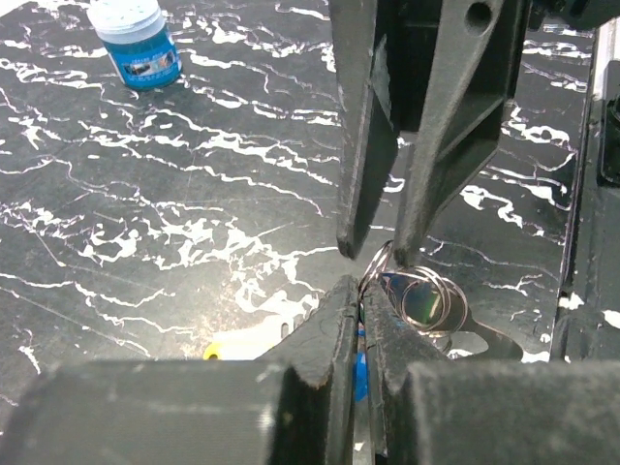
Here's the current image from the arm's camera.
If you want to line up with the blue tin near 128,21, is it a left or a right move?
Should be left.
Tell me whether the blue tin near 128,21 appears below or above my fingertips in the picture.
In the picture, the blue tin near 128,21 is above the fingertips.
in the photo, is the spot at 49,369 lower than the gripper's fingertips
Yes.
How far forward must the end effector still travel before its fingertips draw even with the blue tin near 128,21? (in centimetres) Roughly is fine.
32 centimetres from the fingertips.
